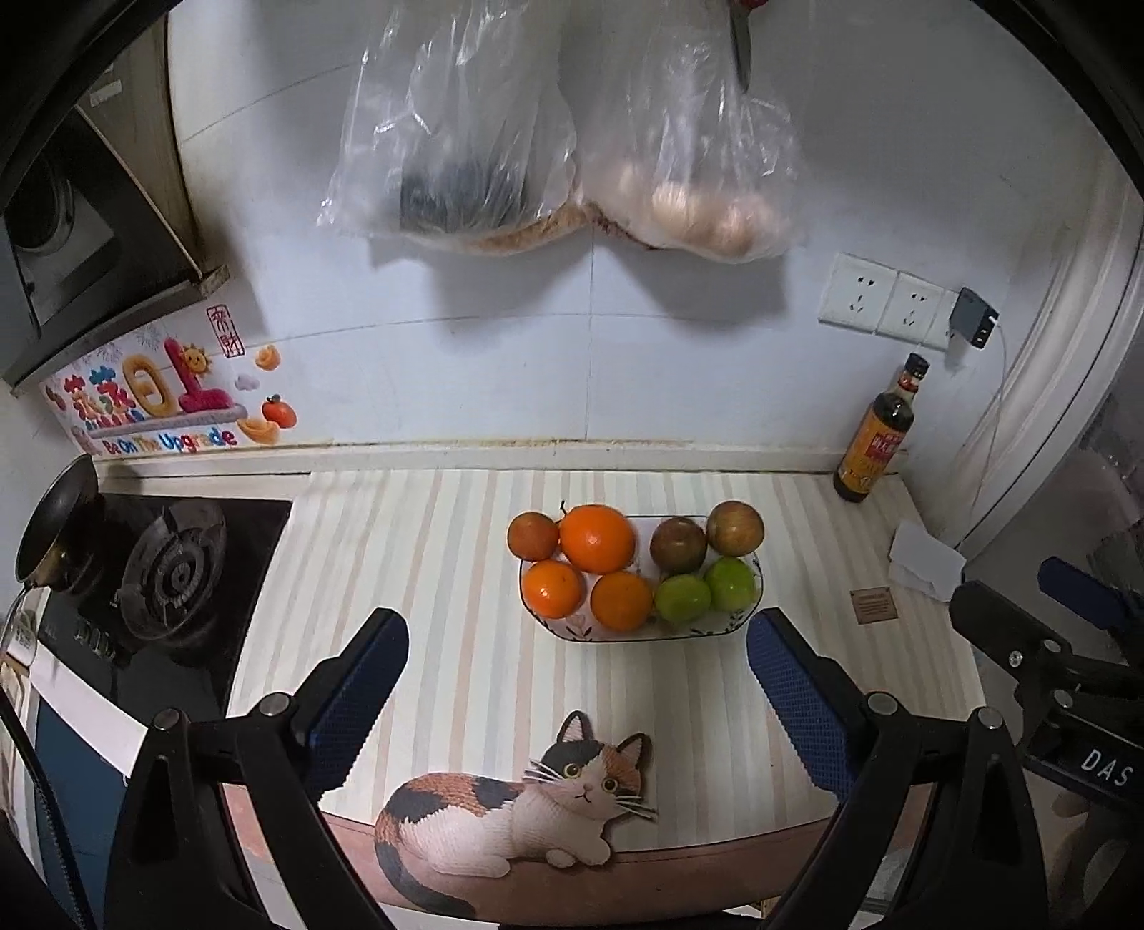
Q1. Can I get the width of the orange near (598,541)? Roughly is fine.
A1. Maybe 8 cm.

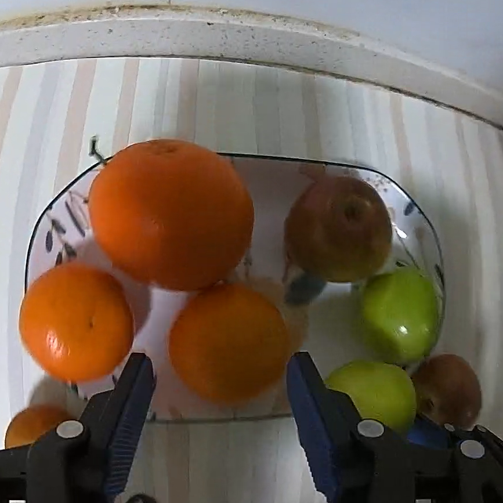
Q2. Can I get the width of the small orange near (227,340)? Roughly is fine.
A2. Maybe 6 cm.

